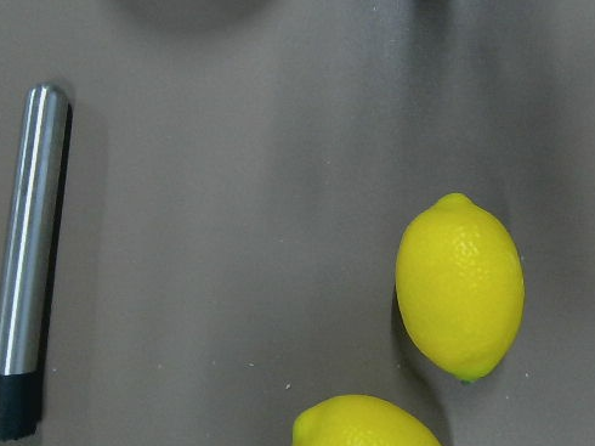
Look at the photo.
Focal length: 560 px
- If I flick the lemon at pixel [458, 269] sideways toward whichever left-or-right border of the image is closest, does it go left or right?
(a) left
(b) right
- b
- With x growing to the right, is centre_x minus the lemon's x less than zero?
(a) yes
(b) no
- a
